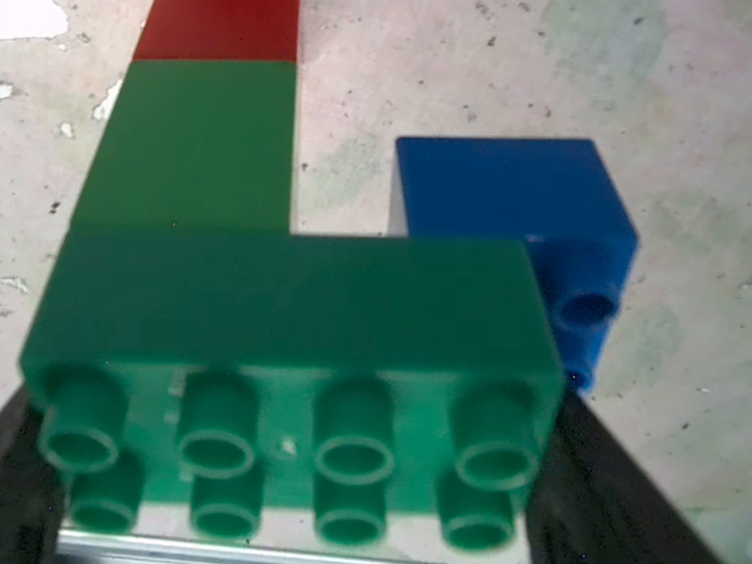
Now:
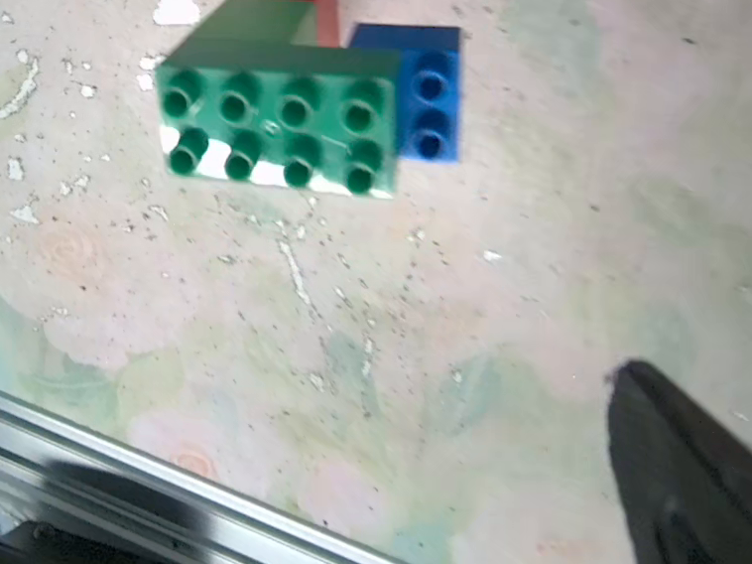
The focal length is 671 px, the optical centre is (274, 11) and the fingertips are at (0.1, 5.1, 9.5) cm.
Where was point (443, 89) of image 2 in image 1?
[608, 304]
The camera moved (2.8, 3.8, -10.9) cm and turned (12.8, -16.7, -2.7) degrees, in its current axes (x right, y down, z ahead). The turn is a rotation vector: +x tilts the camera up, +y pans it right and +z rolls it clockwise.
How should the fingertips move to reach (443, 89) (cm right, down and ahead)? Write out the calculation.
In image 1: (608, 304)
Lens distortion: small
Without the rotation = (608, 304) rotated by (-12.8, 16.7, 2.7) degrees = (969, 644)
Shift in y = 644 - 89 = 555 px
Pixels from centre = 644 - 11 = 633 px
Depth = (focal length * move down - pixels from centre * move ahead) / shift = (671 * 3.8 - 633 * (-10.9)) / 555 = (2549.8 - (-6899.7)) / 555 = 9449.5 / 555 = 17.0 cm
Right of the camera = (x - centre x) * depth / focal length = (443 - 274) * 17.0 / 671 = 4.3 cm
Down from the camera = (y - centre y) * depth / focal length = (89 - 11) * 17.0 / 671 = 2.0 cm
Offset = (right, down, depth) - fingertips = (4.3, 2.0, 17.0) - (0.1, 5.1, 9.5) = (4.2, -3.1, 7.5) cm
Between the fingers? no
